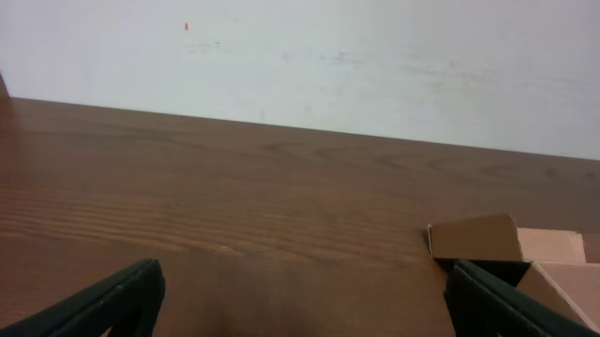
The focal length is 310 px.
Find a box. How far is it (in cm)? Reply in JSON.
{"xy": [486, 238], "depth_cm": 26.5}
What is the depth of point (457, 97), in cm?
56.8
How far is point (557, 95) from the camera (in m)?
0.560
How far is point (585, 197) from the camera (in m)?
0.511
